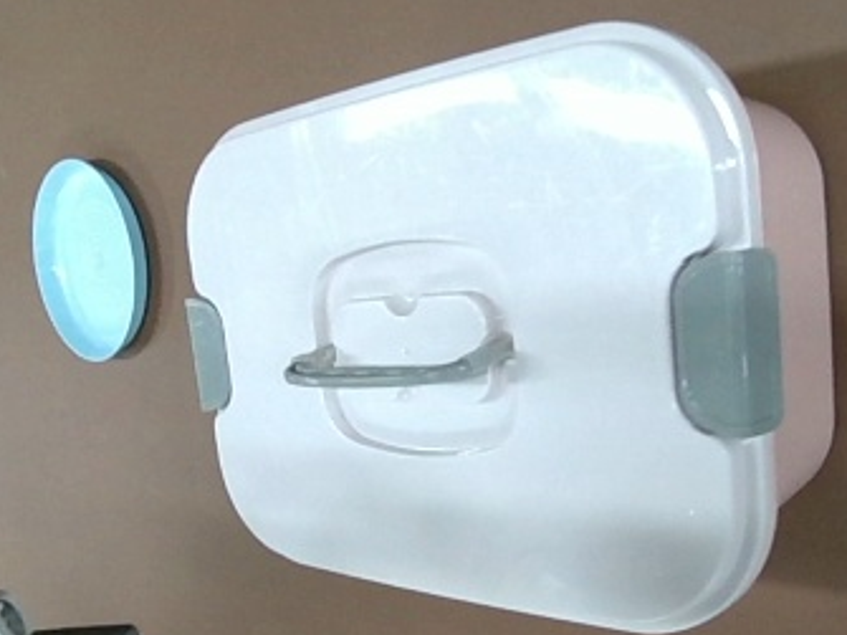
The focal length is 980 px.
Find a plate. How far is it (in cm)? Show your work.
Position in the image: (92, 271)
Endpoints: (91, 163), (91, 360)
Size in the image = 360 - 163 = 197 px
Physical size ≈ 18.6 cm
Distance from the camera = focal length · physical size / size in the image = 980 · 18.6 / 197 = 92.5 cm
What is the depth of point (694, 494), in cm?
36.2
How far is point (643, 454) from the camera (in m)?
0.374
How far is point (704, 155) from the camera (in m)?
0.333
